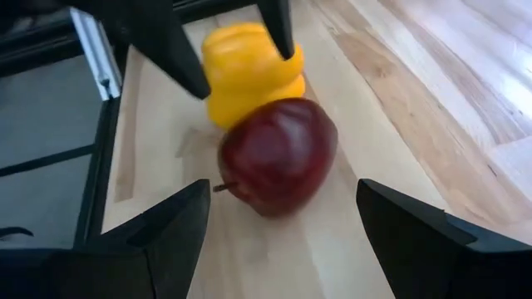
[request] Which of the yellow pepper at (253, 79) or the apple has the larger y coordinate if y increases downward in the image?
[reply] the apple
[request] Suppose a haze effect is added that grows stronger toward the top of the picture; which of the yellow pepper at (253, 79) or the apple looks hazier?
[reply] the yellow pepper
